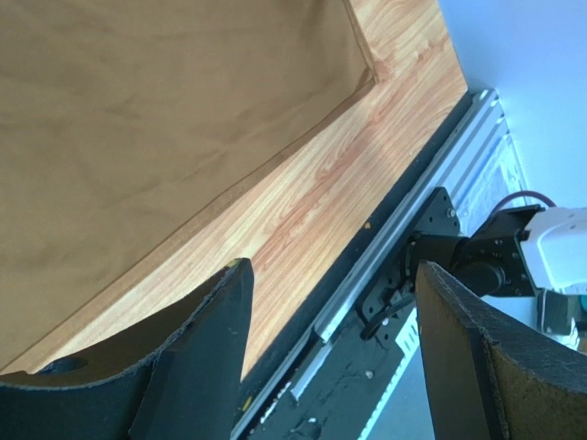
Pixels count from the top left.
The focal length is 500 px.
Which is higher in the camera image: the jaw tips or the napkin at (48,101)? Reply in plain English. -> In the camera image, the napkin at (48,101) appears higher than the jaw tips.
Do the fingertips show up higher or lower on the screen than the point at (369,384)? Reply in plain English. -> In the image, the fingertips appear higher than the point at (369,384).
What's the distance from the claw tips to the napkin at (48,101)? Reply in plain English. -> Around 23.2 cm to the napkin at (48,101).
